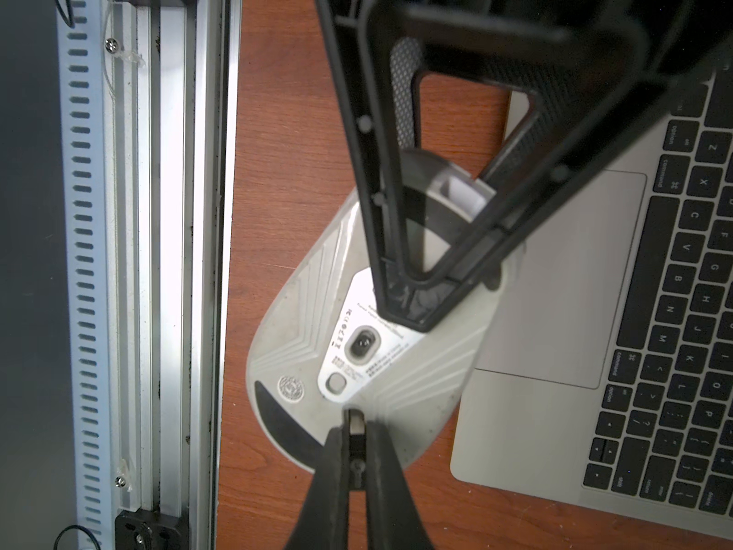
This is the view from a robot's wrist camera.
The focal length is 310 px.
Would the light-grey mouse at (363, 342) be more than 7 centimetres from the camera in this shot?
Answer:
yes
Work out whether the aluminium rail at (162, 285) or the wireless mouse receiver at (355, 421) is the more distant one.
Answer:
the aluminium rail
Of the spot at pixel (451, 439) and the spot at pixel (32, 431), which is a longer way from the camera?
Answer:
the spot at pixel (32, 431)
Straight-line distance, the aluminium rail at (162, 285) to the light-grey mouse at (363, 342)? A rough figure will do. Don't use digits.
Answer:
twenty-four centimetres
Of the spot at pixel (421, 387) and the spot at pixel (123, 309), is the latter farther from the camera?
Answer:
yes
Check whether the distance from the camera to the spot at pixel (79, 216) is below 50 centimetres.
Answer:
yes
